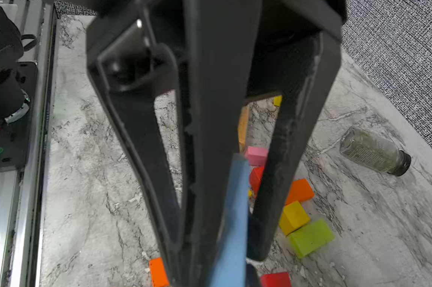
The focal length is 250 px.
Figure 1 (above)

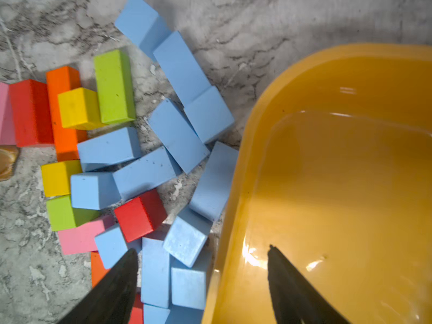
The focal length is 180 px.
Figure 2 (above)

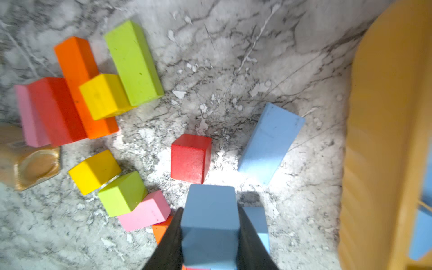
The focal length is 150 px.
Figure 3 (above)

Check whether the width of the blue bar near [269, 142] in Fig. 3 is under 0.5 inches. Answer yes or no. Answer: no
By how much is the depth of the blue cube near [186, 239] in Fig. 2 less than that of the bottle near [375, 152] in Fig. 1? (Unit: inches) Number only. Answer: 11.6
